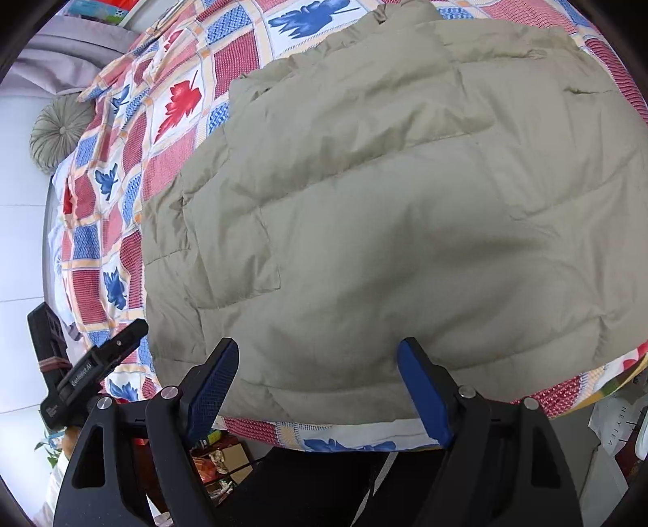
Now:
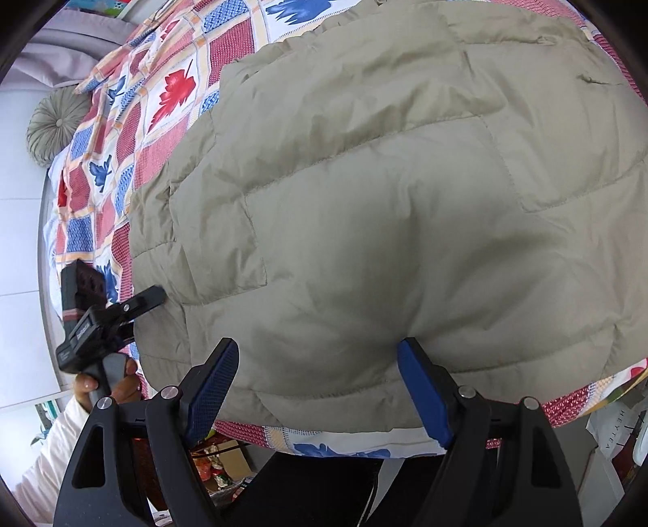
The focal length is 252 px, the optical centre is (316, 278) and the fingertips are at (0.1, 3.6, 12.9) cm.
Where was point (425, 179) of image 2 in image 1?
[422, 194]
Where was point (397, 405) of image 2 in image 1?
[399, 400]
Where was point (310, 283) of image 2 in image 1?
[318, 287]
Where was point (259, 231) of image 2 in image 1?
[274, 240]
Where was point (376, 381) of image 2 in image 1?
[378, 378]
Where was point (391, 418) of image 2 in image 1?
[394, 410]
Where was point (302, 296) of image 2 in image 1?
[311, 299]
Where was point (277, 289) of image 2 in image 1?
[289, 292]
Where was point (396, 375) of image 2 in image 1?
[396, 374]
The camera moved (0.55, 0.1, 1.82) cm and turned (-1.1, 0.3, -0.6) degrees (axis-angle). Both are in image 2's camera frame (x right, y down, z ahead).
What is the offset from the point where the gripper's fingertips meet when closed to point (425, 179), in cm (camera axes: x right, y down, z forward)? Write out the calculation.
Match in image 1: (422, 194)
Lens distortion: too large to triangulate
Depth by eye ~ 9.5 cm
Right of the camera ~ 4.7 cm
Down from the camera ~ -4.3 cm
Offset = (right, down, depth) - fingertips = (4.7, -4.3, 9.5) - (0.1, 3.6, 12.9) = (4.6, -7.9, -3.4) cm
Between the fingers? no
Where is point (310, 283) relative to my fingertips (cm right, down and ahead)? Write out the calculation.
Match in image 1: (318, 287)
Lens distortion: too large to triangulate
Depth by eye ~ 13.0 cm
Right of the camera = (x - centre x) * depth / focal length = (310 - 316) * 13.0 / 252 = -0.3 cm
Down from the camera = (y - centre y) * depth / focal length = (283 - 278) * 13.0 / 252 = 0.3 cm
Offset = (right, down, depth) - fingertips = (-0.3, 0.3, 13.0) - (0.1, 3.6, 12.9) = (-0.4, -3.3, 0.1) cm
Between the fingers? no
